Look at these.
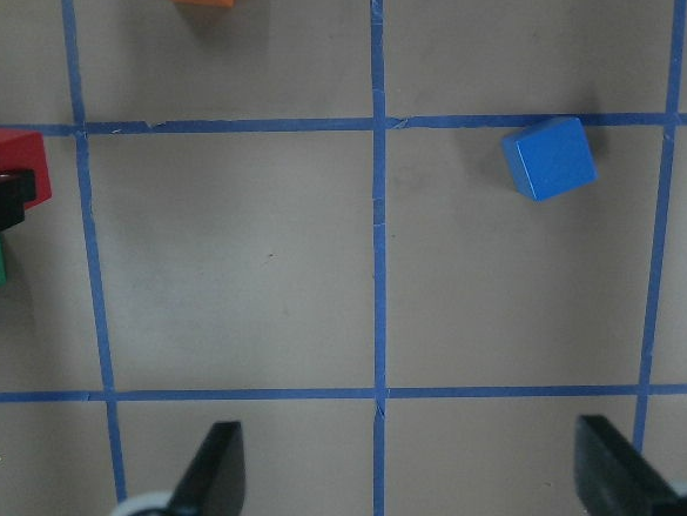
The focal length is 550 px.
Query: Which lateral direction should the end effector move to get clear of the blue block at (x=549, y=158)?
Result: Left.
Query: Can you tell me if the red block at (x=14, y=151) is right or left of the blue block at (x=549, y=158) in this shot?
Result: Left.
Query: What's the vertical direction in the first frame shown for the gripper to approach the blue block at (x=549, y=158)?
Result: Up.
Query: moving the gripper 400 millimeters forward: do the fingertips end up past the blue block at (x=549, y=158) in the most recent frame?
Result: Yes.
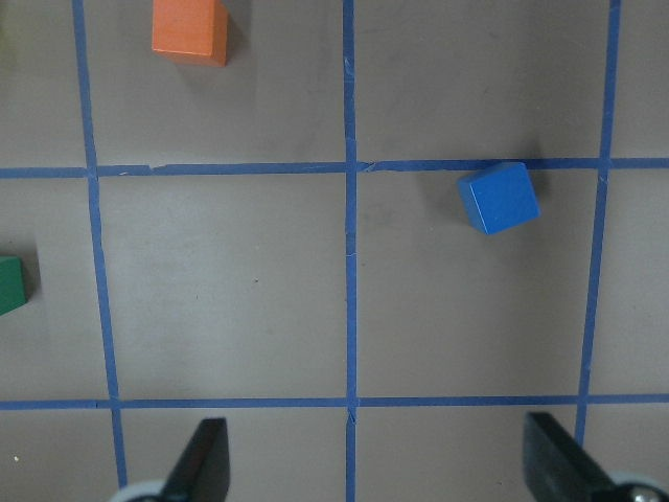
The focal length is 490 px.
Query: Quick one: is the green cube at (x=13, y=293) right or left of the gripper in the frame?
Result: Left.
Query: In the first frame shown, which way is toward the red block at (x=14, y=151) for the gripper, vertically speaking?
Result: Up.
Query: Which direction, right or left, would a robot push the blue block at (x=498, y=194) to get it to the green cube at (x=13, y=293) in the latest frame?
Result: Left.
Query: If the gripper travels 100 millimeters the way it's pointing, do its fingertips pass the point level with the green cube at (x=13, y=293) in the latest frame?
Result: No.
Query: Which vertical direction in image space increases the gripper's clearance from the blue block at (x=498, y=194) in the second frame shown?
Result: Down.
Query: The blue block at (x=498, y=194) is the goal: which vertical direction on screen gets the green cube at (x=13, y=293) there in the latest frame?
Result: Up.
